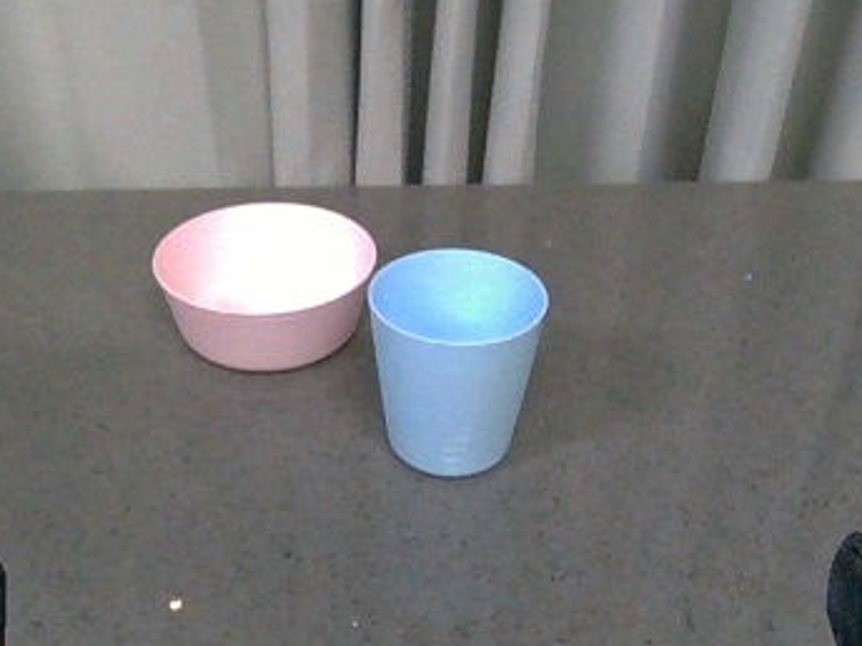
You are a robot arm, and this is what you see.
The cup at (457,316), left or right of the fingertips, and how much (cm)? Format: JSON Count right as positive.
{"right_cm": 4.9}
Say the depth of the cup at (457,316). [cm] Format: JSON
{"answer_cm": 46.5}
